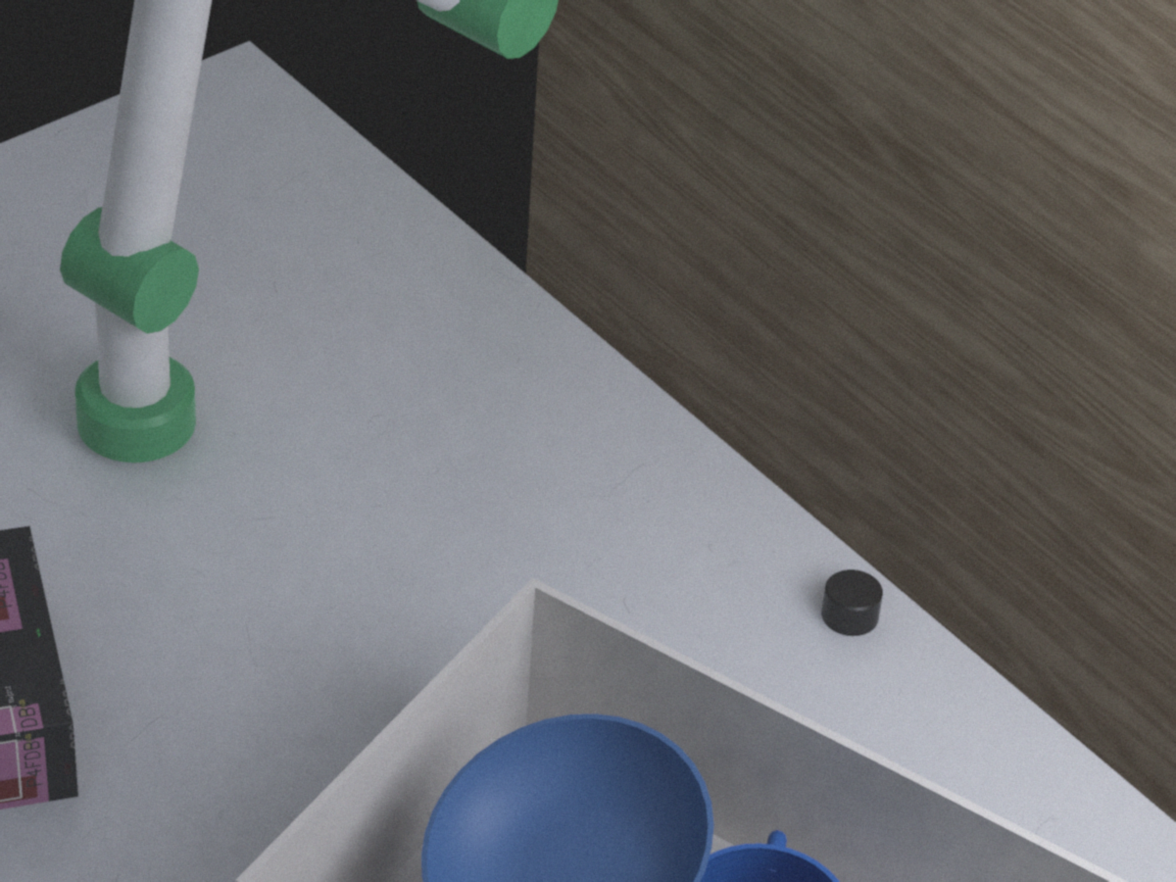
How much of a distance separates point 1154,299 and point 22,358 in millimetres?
715

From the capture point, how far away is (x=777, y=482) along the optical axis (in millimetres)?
2575

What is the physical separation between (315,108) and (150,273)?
39.3 cm

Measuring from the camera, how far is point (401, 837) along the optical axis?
1.80m

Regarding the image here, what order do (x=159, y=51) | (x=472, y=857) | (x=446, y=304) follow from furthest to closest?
(x=446, y=304) → (x=159, y=51) → (x=472, y=857)

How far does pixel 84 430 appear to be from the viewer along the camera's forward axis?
2037 mm

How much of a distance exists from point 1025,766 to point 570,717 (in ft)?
1.01

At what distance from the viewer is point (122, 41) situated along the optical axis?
353.1cm

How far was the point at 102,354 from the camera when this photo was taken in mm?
2009

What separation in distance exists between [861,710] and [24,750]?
1.553 ft

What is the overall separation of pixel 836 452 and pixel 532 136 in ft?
3.40

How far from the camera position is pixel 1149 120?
2077mm

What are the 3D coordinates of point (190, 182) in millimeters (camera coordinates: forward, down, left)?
(2242, -172, 264)

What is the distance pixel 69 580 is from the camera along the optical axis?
6.448 feet

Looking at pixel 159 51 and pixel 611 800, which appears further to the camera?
pixel 159 51

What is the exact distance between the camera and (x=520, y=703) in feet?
6.12

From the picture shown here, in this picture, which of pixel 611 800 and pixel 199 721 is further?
pixel 199 721

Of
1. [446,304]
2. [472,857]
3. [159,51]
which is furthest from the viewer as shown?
[446,304]

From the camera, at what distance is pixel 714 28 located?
7.872ft

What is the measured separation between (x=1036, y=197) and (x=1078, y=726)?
1.368 feet

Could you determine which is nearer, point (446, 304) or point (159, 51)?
point (159, 51)

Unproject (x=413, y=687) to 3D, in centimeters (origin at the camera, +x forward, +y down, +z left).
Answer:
(191.8, 14.0, 9.9)

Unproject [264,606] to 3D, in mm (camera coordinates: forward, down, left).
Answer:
(1959, 96, 188)
